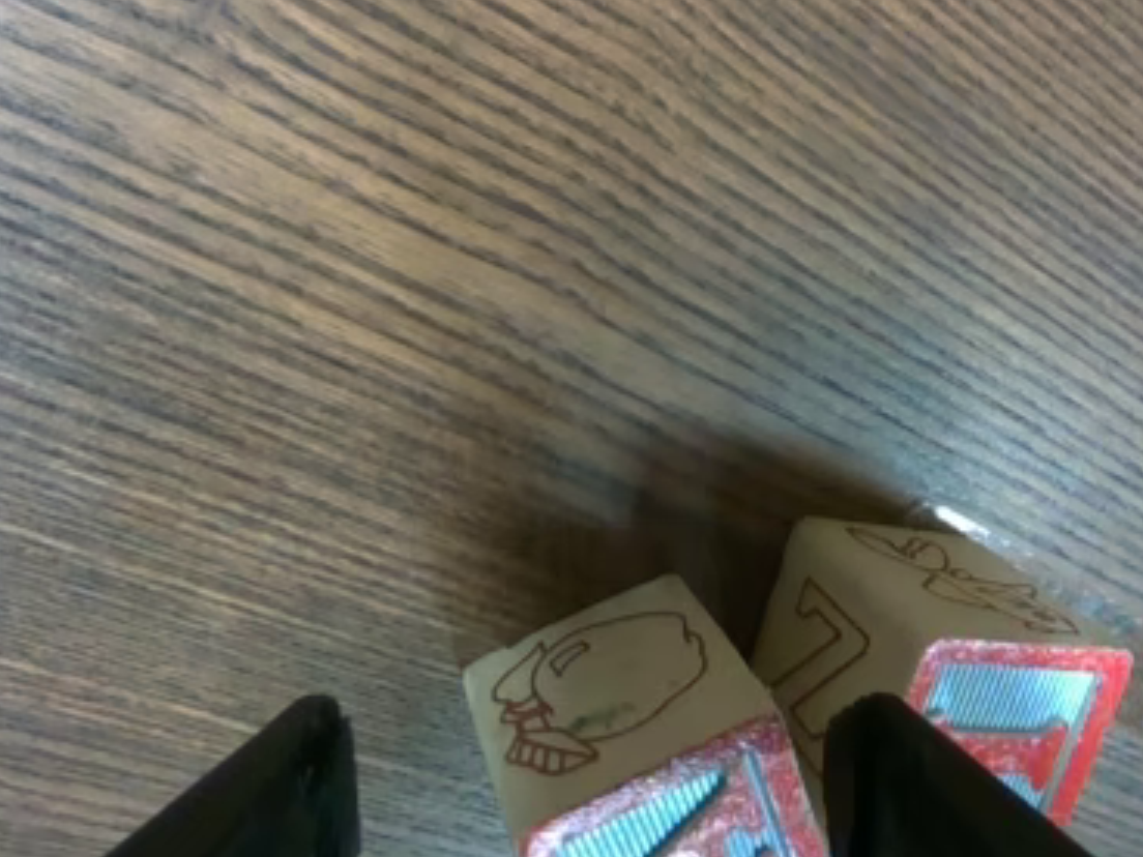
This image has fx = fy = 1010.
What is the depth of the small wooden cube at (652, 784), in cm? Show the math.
Real size ≈ 2.9 cm
Edges: (519, 845), (782, 725)
Size in the image = √((782 − 519)² + (845 − 725)²) = 289 px
Depth = focal length × real size / size in the image = 1010 × 2.9 / 289 = 10.1 cm
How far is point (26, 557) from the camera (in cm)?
10.5
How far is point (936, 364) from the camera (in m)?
0.13
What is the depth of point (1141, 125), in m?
0.13
